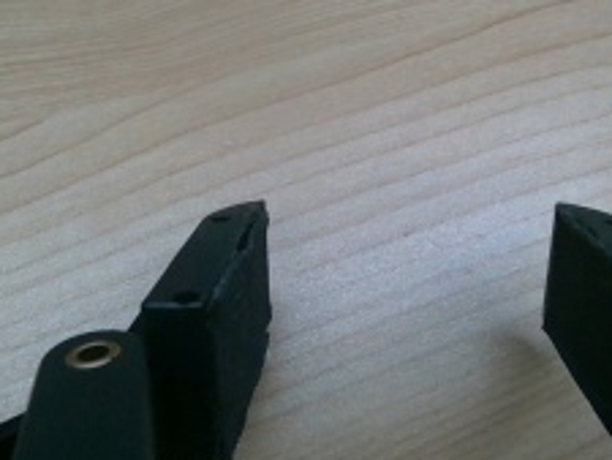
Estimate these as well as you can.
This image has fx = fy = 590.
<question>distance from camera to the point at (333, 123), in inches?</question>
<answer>5.3 in</answer>
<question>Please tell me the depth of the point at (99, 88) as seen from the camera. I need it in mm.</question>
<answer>139 mm</answer>
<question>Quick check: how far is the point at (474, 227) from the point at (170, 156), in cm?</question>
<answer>6.7 cm</answer>
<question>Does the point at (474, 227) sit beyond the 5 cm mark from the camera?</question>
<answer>Yes</answer>
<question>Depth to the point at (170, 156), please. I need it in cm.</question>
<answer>13.0 cm</answer>
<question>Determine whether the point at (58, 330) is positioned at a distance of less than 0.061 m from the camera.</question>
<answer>No</answer>
